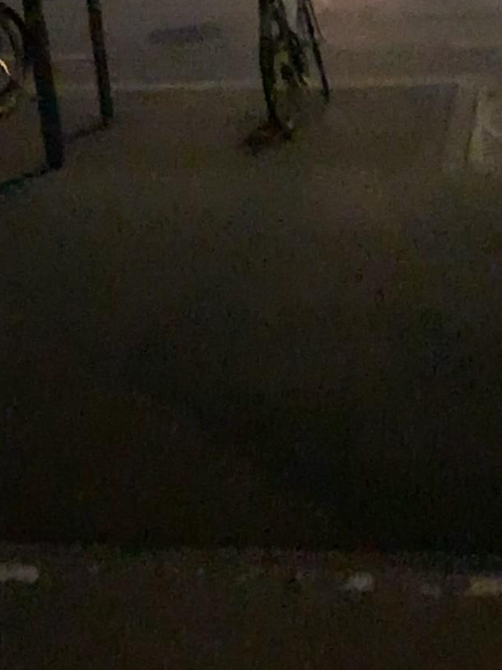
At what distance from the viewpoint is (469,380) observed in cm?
391

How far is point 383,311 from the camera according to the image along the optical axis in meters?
4.46

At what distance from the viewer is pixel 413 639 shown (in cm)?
246

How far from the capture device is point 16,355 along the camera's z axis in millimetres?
4320

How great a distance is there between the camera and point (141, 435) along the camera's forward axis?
3719mm

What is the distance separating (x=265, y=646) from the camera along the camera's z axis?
2.48 meters
